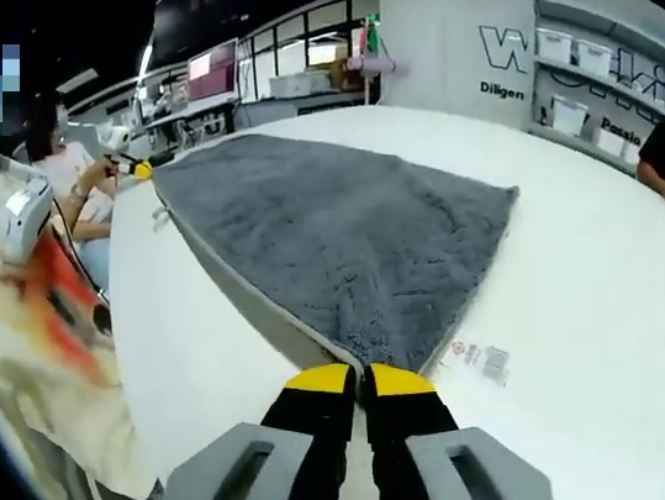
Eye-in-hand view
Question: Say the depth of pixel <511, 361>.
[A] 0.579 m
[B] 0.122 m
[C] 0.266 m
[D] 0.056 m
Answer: B

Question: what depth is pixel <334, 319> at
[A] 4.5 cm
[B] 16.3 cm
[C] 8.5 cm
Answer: B

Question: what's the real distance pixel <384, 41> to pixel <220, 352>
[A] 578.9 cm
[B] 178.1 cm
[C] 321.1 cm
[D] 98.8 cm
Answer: C

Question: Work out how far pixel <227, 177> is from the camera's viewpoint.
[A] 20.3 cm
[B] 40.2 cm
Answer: B

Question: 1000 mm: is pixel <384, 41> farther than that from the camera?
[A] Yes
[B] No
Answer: A

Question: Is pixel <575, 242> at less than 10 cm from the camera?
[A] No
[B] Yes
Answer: A

